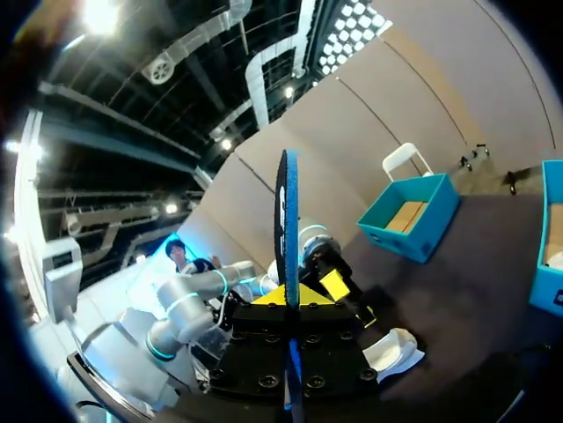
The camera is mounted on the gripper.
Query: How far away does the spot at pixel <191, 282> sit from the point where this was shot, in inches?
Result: 18.3 inches, roughly.
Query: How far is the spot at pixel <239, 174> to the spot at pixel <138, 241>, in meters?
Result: ~4.681 meters
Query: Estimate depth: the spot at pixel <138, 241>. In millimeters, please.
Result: The spot at pixel <138, 241> sits about 3943 millimeters away.
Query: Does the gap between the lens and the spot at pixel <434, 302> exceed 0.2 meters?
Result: yes
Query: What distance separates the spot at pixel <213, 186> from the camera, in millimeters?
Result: Somewhere near 1875 millimeters.
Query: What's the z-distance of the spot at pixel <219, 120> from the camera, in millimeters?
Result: Around 4488 millimeters.
